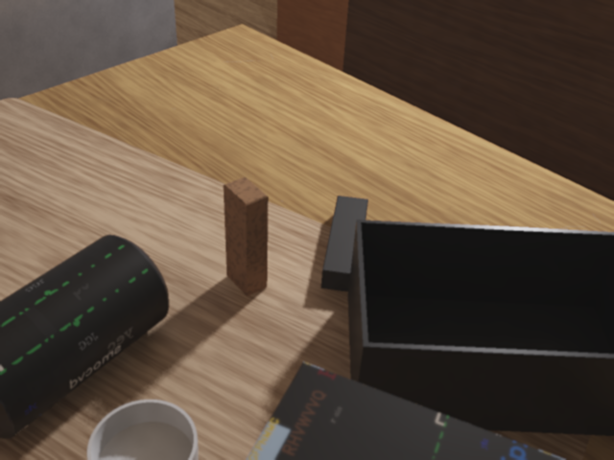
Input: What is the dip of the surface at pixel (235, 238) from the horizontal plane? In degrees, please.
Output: About 90 deg.
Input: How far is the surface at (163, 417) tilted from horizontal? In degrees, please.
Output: About 87 deg.
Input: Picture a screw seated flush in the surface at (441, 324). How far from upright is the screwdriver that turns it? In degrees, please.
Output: About 0 deg.
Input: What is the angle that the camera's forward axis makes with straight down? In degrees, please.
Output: About 51 deg.
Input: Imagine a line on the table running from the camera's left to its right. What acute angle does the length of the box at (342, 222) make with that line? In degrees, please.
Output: About 81 deg.
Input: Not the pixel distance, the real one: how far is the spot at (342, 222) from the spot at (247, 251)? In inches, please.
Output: About 4 inches.
